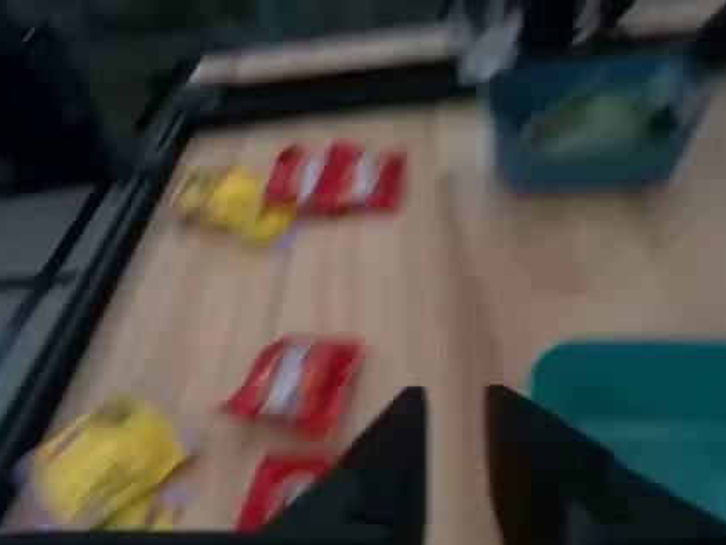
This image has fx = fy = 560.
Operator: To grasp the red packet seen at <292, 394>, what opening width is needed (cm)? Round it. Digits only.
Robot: 6
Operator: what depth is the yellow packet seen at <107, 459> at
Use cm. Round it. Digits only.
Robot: 30
